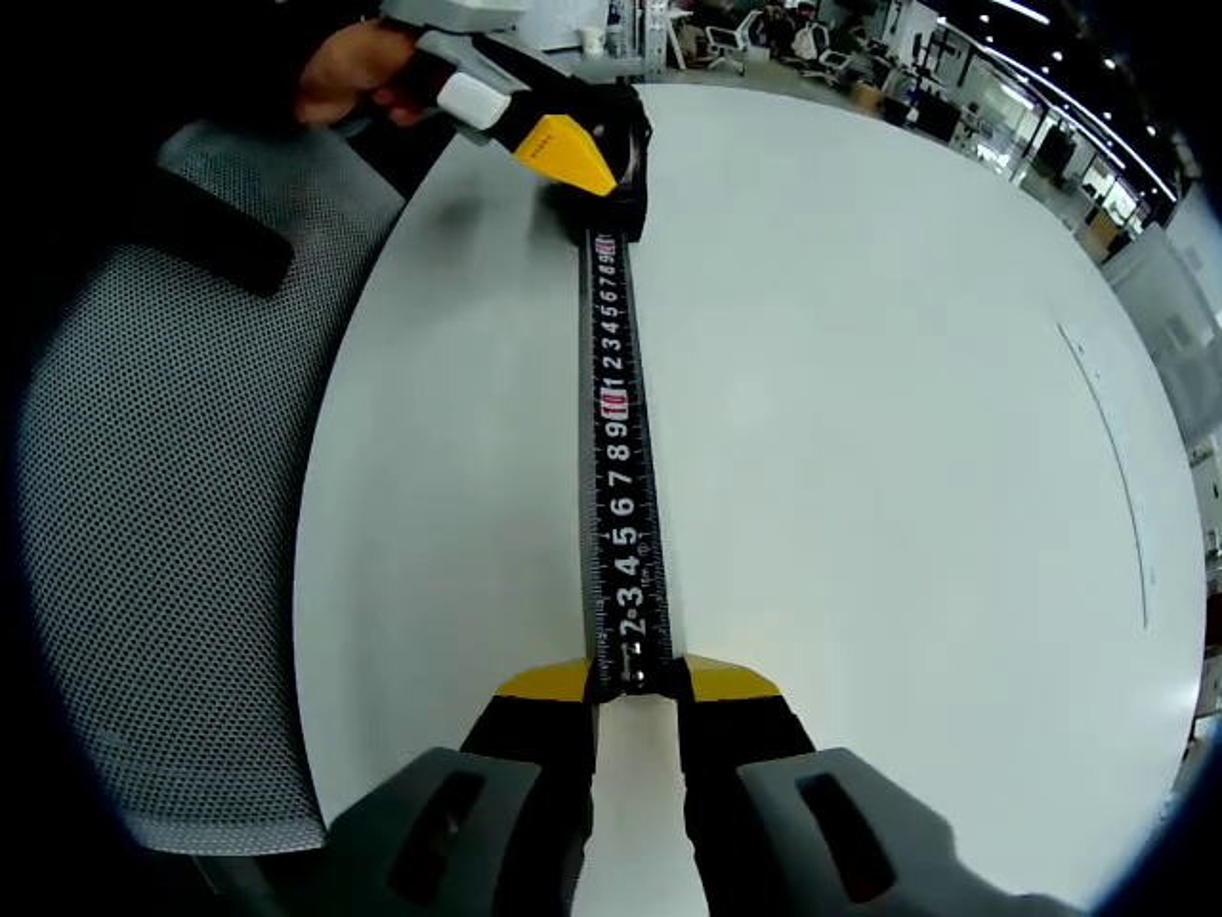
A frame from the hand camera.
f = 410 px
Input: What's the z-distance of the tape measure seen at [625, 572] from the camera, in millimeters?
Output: About 121 mm
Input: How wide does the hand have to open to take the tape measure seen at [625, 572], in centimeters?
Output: About 2.3 cm
